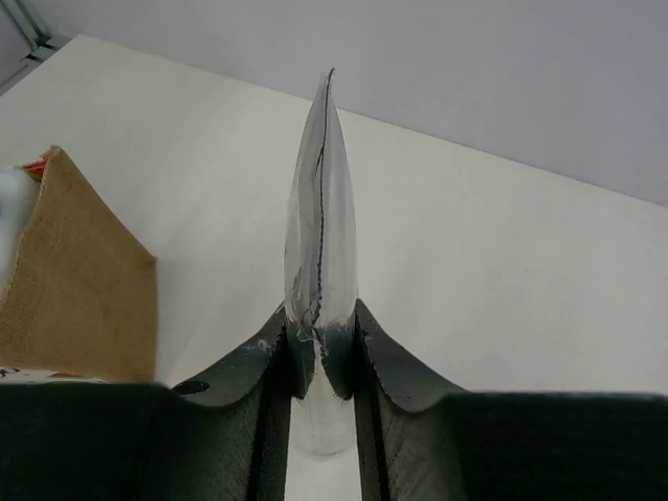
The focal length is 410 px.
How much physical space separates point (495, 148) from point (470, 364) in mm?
243

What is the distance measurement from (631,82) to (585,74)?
36mm

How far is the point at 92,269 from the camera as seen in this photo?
10.96 inches

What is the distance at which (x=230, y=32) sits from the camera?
47.0 cm

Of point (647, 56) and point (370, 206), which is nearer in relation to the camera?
point (647, 56)

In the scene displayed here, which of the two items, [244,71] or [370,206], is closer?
[370,206]

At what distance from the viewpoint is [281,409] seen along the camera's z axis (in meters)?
0.100

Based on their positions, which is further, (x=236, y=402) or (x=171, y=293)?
(x=171, y=293)

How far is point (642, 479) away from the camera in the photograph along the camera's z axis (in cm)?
3.0

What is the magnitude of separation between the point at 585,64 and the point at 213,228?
14.38 inches

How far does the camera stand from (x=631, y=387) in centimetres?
32.9

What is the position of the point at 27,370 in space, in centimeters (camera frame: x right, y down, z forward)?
(-16.1, 6.1, 21.2)

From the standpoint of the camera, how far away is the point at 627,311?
36.3 cm

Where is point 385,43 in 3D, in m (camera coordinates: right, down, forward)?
(0.051, -0.207, 0.399)

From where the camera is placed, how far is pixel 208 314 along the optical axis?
36.5 cm

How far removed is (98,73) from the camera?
0.541 m

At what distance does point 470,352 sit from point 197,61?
1.582 ft

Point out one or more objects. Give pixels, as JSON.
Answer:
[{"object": "white tapered tube", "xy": [321, 209]}]
